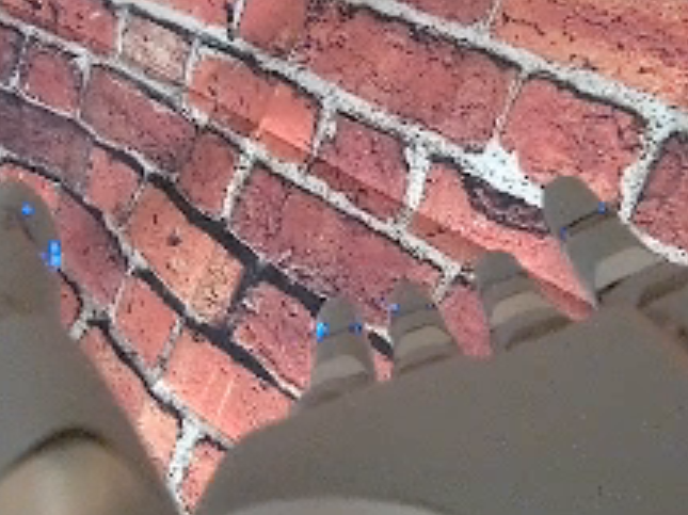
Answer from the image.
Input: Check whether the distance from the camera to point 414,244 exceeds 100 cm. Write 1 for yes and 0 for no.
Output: 0
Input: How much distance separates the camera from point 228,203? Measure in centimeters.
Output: About 61 cm
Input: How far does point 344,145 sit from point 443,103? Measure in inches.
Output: About 3 in
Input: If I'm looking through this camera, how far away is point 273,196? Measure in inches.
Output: About 23 in
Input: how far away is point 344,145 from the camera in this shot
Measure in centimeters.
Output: About 55 cm
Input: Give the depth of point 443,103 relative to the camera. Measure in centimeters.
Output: About 51 cm
